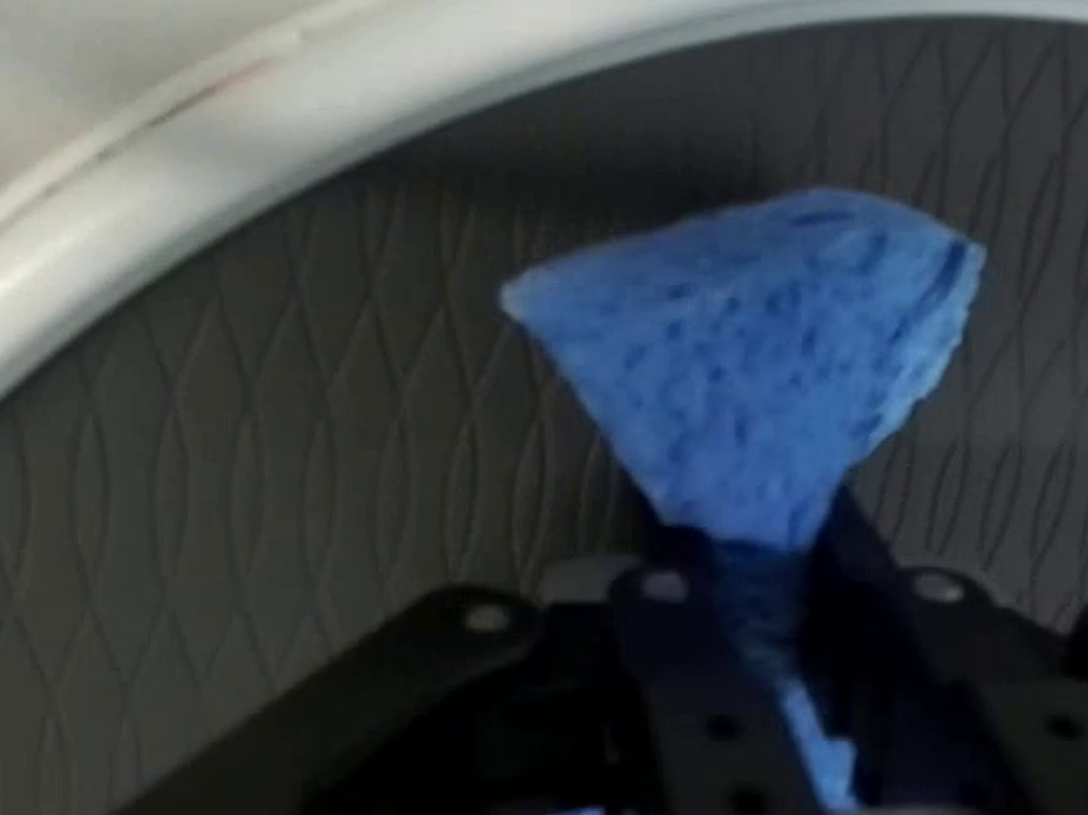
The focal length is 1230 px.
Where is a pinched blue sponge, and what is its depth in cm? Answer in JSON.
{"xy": [750, 332], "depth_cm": 13.9}
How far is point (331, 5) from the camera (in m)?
0.17
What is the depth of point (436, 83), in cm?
15.4
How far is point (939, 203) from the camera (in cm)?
18.8
